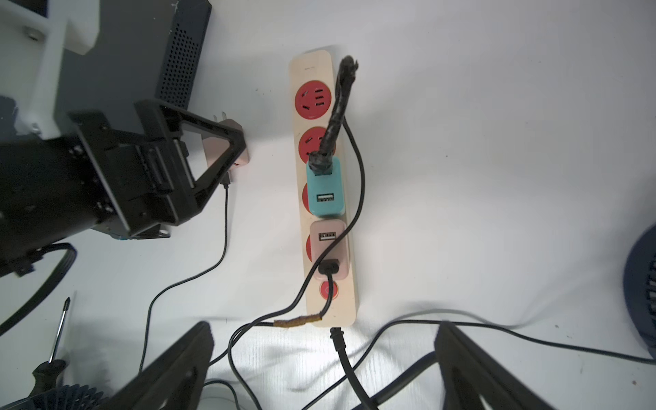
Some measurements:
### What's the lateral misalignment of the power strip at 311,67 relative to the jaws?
Left: 0.5 in

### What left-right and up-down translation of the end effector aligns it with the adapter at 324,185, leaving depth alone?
Right: 0.0 in; up: 0.9 in

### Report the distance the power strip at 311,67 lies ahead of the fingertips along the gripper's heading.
8.0 in

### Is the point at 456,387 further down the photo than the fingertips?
Yes

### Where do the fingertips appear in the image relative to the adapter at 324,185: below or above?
Below

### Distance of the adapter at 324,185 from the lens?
6.6 in

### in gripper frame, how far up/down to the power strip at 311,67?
Up: 3.8 in

